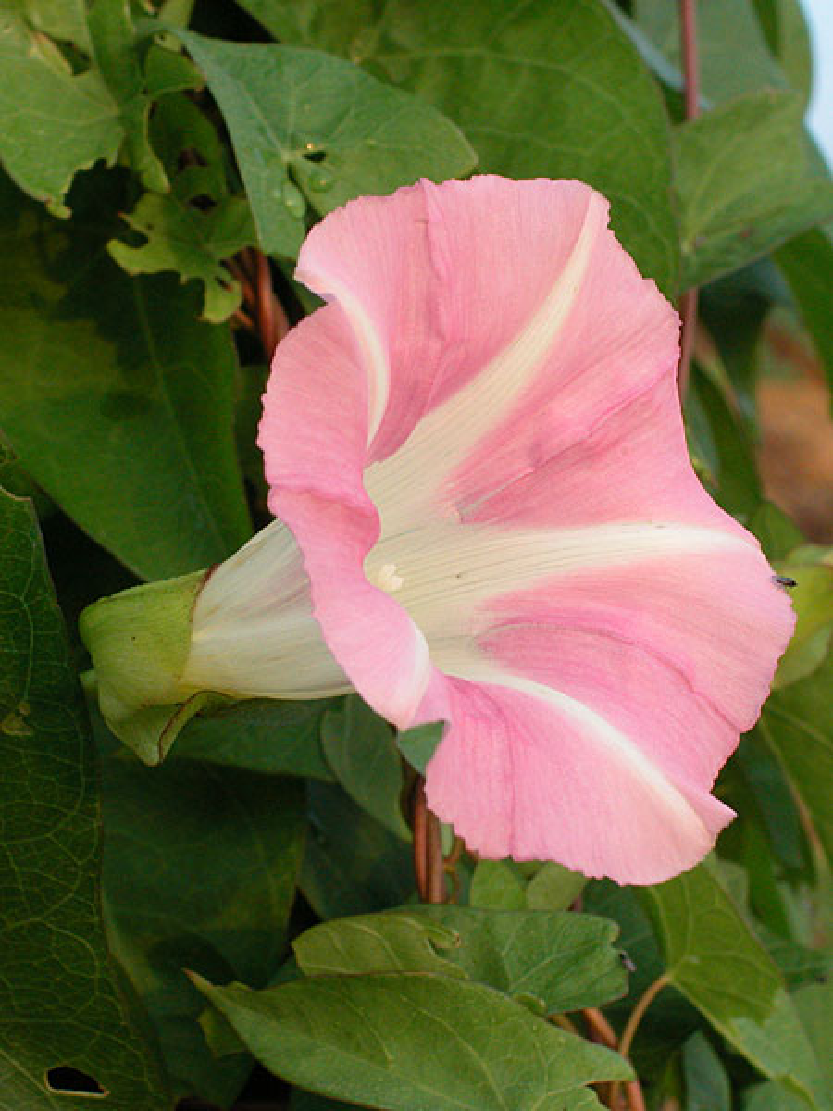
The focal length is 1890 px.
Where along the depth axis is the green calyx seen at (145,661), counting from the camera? 5.7 in
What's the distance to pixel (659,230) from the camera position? 7.8 in
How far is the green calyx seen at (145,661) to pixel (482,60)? 3.5 in
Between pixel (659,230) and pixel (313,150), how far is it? 1.6 in
